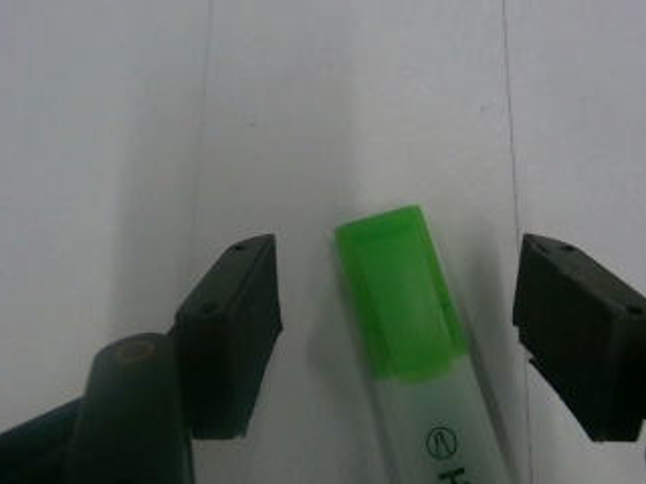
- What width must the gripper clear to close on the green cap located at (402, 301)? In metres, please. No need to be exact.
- Somewhere near 0.02 m.
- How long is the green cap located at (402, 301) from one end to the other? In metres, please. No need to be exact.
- Somewhere around 0.04 m.
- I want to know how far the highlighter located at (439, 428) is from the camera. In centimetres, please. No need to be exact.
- 10 cm.
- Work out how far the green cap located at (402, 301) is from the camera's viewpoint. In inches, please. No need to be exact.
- Close to 4 in.
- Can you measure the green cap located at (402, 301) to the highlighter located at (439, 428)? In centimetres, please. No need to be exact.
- They're about 3 cm apart.
